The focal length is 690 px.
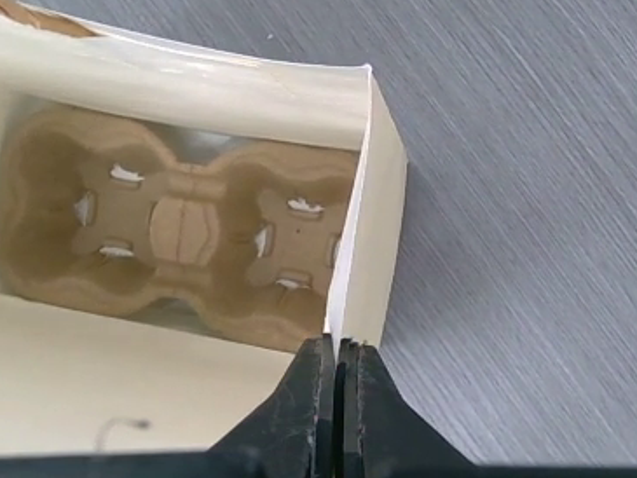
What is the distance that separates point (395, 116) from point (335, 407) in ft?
1.021

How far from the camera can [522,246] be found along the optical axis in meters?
0.387

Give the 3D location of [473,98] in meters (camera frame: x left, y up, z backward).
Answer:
(-0.089, 0.080, -0.392)

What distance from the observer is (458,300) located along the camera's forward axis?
1.282 ft

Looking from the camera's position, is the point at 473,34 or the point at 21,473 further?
the point at 473,34

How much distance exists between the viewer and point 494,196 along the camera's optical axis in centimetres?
39.0

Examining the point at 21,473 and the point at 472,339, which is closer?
the point at 21,473

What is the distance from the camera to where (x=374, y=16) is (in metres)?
0.400

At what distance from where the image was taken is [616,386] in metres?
0.379

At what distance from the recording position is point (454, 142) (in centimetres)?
39.3

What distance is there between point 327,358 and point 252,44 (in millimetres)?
314

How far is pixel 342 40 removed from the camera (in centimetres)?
40.2

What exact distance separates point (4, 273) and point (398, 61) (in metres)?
0.237

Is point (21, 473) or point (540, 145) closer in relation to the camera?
point (21, 473)

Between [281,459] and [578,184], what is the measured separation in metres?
0.345

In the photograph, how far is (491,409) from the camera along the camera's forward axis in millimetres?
387

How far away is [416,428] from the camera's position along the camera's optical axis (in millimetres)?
93

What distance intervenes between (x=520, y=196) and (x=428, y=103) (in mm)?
75

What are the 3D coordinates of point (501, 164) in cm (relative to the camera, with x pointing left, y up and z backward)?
(-10.5, 4.2, -39.0)

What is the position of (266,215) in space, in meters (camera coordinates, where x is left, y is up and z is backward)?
(0.025, 0.011, -0.329)

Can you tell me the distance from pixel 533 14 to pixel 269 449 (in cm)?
36.5
